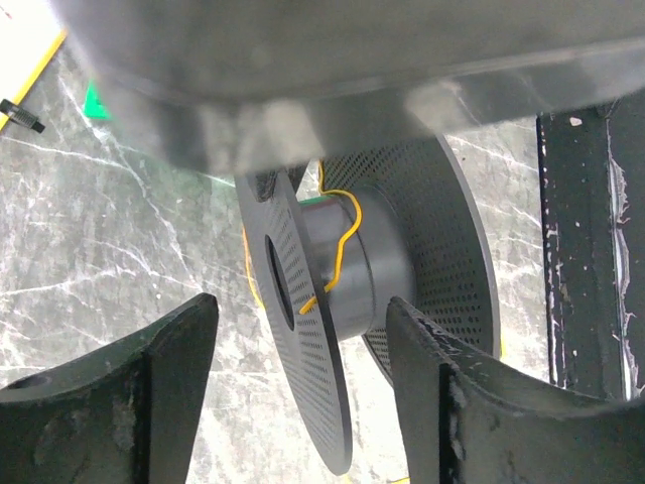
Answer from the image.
1. what depth is the point at <0, 208> at
Give it in centimetres. Number only.
42.6
2. distance from camera to the point at <53, 110>? Give it in centimetres. Number only.
44.0
3. In three-dimensional space, how far apart are the point at <553, 213> and the point at <158, 308>? Give it in centimetres. Number only.
38.4
4. I want to know how far the point at <19, 196> is from the camera. Give it in centimetres. Number only.
42.8
5. Where along the depth axis is the point at <47, 53>, counting from the camera? Give it in centimetres. Number only.
42.2
6. depth from camera for the point at <553, 213>
Give it in centimetres. Number only.
41.2
7. What is the direct line distance between the point at <53, 110> and the point at <47, 53>? Give it in centimetres. Number only.
5.4
